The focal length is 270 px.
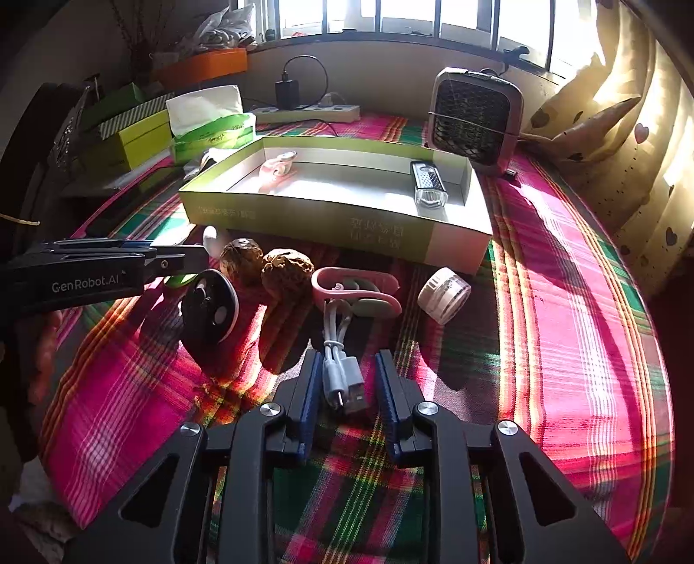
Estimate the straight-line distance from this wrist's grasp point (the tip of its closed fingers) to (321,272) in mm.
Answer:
52

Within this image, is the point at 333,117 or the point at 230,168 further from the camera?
the point at 333,117

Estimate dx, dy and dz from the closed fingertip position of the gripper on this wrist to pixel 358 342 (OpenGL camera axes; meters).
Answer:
(0.006, 0.010, -0.009)

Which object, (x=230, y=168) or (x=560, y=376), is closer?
(x=560, y=376)

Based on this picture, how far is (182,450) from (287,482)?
5.5 cm

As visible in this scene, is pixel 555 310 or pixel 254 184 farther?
pixel 254 184

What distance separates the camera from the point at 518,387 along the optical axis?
115 mm

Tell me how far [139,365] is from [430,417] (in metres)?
0.160

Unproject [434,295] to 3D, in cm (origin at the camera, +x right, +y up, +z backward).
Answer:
(4.6, -0.2, -13.2)

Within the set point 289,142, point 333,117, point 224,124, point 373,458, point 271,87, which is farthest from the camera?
point 271,87

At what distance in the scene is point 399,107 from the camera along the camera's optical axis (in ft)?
1.728

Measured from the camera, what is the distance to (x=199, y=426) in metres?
0.066

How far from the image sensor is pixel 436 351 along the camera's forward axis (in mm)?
133

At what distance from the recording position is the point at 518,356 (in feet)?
0.419

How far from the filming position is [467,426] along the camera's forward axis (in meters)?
0.072

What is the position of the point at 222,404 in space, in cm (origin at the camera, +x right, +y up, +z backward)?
(-6.0, -5.6, -11.3)

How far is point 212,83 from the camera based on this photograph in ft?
1.528

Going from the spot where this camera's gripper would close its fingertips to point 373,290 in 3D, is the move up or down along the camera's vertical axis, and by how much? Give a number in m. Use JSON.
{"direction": "up", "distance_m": 0.037}

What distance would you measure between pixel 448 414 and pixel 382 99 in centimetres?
67.9

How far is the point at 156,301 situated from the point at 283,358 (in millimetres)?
109

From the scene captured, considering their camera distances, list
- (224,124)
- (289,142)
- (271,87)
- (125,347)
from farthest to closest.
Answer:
(271,87), (224,124), (289,142), (125,347)

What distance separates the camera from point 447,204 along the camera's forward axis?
0.226 meters

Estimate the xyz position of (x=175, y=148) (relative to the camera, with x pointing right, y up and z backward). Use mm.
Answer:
(-249, 211, -294)

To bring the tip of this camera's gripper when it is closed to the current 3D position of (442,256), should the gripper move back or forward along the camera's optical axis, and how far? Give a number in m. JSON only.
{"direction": "forward", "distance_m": 0.033}

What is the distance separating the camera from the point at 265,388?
12.1 cm

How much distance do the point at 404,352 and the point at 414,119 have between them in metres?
0.556

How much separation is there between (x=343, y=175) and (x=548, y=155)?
19.12 inches
